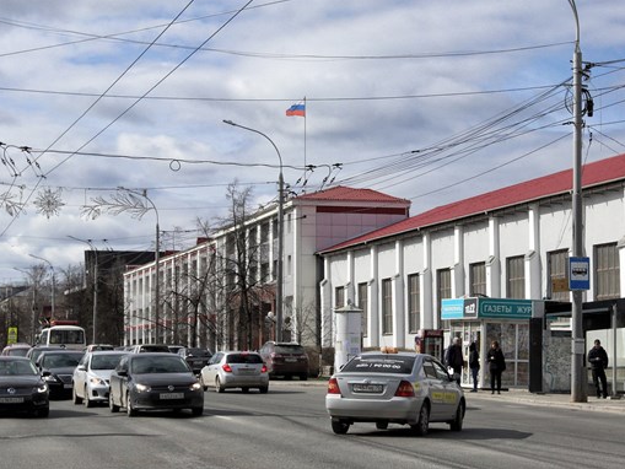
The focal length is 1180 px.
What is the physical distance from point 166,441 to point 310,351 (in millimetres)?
46442

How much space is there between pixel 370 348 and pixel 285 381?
17743 millimetres

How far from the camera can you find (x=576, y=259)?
31.2 meters

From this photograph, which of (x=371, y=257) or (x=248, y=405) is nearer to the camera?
(x=248, y=405)

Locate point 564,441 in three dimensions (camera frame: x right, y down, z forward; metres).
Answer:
(4.22, 3.47, 19.58)

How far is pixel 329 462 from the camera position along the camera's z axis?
620 inches

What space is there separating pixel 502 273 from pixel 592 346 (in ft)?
67.4

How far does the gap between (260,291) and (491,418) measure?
53942 millimetres

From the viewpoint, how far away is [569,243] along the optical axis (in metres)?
52.3

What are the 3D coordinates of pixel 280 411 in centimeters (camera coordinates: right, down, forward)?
(-76, 424, 2813)

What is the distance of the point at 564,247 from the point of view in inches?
2080

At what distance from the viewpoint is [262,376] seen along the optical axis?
40451 millimetres

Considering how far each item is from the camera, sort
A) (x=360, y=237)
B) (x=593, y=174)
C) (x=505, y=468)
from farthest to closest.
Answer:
(x=360, y=237) → (x=593, y=174) → (x=505, y=468)

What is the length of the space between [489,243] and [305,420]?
35.7 m

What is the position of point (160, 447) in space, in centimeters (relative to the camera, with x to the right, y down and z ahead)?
(-234, 328, 1816)

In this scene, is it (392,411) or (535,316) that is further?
(535,316)

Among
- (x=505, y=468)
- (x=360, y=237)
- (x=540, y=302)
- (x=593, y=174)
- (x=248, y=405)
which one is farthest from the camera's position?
(x=360, y=237)

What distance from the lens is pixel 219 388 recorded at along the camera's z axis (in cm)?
4131

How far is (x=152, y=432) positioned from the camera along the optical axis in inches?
840

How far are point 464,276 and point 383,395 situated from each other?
1661 inches

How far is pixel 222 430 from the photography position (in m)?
21.9

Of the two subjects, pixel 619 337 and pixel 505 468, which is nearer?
pixel 505 468

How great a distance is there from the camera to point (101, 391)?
1198 inches
